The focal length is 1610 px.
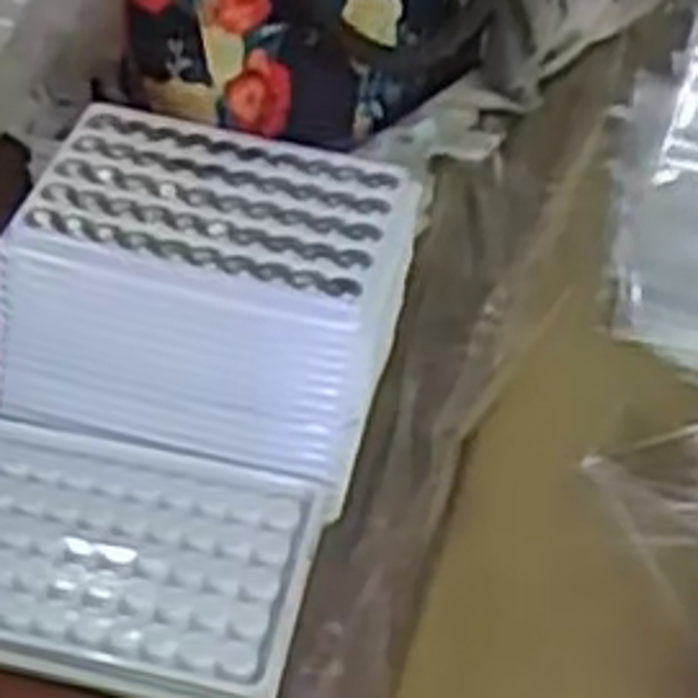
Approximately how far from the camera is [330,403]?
531 millimetres

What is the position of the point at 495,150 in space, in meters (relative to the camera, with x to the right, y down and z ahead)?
(0.062, -0.085, 0.695)

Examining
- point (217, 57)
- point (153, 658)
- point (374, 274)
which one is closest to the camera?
point (153, 658)

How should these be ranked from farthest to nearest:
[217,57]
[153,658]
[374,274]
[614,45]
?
1. [614,45]
2. [217,57]
3. [374,274]
4. [153,658]

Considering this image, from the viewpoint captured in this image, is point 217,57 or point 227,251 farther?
point 217,57

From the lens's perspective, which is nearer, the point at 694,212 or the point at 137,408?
the point at 137,408

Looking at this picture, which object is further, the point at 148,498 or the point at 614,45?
the point at 614,45

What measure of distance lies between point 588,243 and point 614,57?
15.0 cm

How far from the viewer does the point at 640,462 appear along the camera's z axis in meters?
0.52

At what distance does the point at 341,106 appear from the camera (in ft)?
2.20

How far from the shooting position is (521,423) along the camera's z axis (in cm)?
53.9

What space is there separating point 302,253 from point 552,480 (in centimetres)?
10.9

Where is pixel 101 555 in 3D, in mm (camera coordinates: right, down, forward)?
(-79, 66, 513)

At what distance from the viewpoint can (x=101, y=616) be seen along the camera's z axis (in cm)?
49.0

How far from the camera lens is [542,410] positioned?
0.55 metres

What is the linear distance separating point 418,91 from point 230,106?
0.324 feet

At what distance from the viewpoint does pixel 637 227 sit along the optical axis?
63.7 cm

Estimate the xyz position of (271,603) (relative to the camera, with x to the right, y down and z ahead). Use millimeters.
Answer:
(-24, 80, 507)

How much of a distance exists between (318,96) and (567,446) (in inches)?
8.44

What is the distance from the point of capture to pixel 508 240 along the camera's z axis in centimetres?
63.2

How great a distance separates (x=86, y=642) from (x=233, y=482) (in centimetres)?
8.4

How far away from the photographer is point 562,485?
519 mm

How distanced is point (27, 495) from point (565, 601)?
17.6cm
